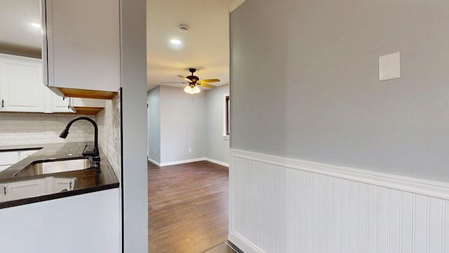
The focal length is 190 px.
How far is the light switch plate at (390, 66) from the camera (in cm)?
96.3
